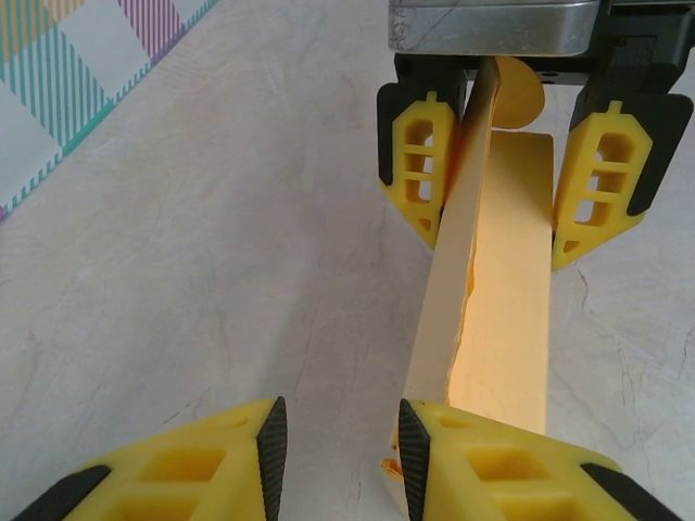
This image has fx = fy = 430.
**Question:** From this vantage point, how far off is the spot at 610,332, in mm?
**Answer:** Looks like 231 millimetres.

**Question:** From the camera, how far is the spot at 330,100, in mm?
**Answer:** It's 407 millimetres away.

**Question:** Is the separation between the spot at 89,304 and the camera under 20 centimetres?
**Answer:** No

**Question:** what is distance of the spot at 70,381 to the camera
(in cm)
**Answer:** About 27.1 centimetres from the camera.

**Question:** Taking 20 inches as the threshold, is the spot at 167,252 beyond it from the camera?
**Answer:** No

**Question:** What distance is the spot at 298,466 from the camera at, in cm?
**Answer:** 21.8 centimetres or so.

